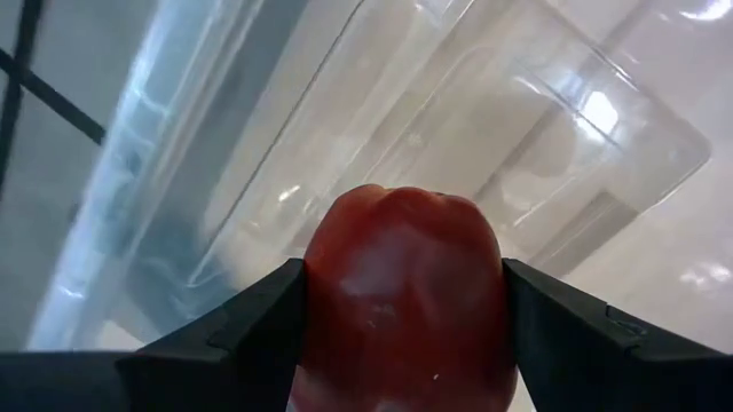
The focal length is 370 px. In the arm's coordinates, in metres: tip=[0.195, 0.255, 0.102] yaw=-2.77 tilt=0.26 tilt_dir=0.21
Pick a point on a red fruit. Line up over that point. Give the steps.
Red fruit: pixel (408, 350)
Where the gripper would land: (404, 274)
Offset right in the picture ~ 0.005 m
Offset up in the picture ~ -0.006 m
Picture right, in the arm's axes = (cos(yaw), sin(yaw)) = (cos(-2.77), sin(-2.77)) = (-0.932, -0.363)
Picture up, in the arm's axes = (-sin(yaw), cos(yaw)) = (0.363, -0.932)
Move = offset right * picture right + offset up * picture up = 0.005 * (-0.932, -0.363) + (-0.006) * (0.363, -0.932) = (-0.007, 0.004) m
Target = tip + move = (0.195, 0.255) + (-0.007, 0.004) = (0.188, 0.259) m
Length of the move = sqrt((-0.007)**2 + 0.004**2) = 0.008 m
Lined up to begin with (within 0.02 m)? 0.008 < 0.02, so yes
